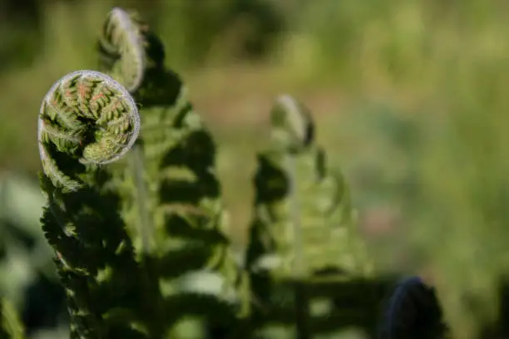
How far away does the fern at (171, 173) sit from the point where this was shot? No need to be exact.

Approximately 495 mm.

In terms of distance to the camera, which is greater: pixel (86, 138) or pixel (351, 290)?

Pixel (351, 290).

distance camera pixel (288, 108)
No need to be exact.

Approximately 505 mm.

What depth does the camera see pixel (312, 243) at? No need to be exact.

Approximately 520 mm.

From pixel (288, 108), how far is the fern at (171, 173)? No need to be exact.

Approximately 57 mm.

